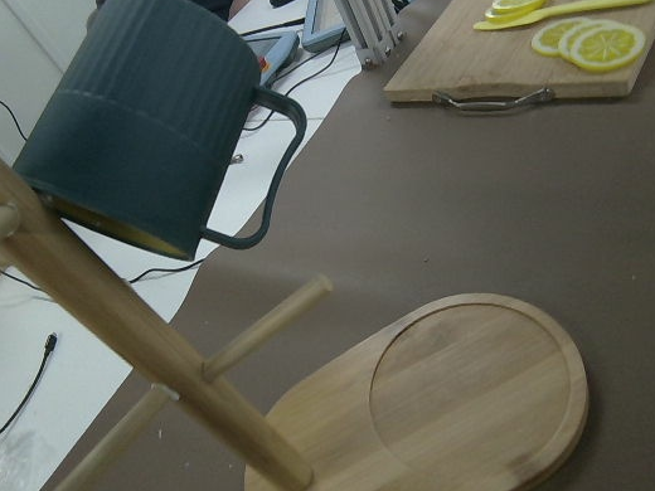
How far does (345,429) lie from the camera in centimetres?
36.7

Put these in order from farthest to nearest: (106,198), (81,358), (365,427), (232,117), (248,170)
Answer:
(248,170) → (81,358) → (365,427) → (232,117) → (106,198)

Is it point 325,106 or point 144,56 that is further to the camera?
point 325,106

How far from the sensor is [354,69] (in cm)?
93.7

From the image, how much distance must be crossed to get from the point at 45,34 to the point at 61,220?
234.1cm

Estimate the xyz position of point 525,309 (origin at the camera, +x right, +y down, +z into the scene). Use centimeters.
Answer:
(12.4, 4.0, 37.0)

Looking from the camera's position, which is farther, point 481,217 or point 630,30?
point 630,30

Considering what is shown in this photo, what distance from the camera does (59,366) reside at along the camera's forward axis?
73.5 centimetres

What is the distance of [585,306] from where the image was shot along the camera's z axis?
364 mm

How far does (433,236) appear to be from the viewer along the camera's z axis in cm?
46.1

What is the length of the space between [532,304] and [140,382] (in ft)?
1.046

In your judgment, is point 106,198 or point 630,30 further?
point 630,30

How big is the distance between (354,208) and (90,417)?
38.4cm

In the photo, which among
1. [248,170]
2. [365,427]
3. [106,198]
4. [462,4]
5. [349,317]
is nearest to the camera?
[106,198]

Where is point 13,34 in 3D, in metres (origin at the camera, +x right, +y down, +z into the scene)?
(-1.159, -0.778, 2.127)

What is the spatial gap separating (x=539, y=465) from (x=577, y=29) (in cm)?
39.5

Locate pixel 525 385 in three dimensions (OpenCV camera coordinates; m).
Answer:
(0.113, 0.080, 0.337)

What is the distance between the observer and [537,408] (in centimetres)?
32.5

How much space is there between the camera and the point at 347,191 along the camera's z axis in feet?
1.797

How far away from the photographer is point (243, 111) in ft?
0.858

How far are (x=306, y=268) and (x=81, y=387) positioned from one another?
365 mm

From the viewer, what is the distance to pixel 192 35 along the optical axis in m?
0.236

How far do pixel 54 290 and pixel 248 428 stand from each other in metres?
0.129
